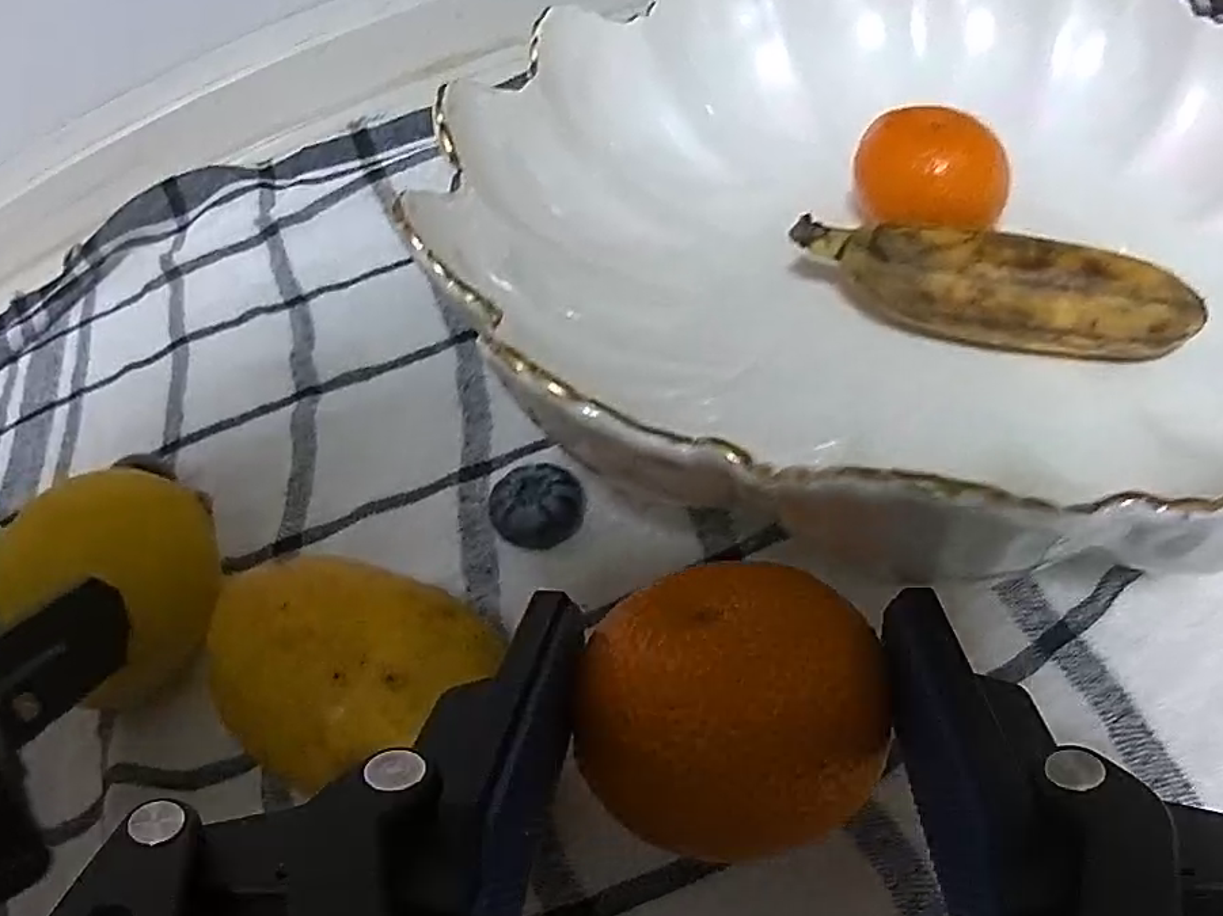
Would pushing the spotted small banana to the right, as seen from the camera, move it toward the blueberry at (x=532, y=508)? no
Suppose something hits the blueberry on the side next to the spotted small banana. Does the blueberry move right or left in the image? left
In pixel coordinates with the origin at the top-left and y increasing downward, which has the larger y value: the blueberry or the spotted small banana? the blueberry
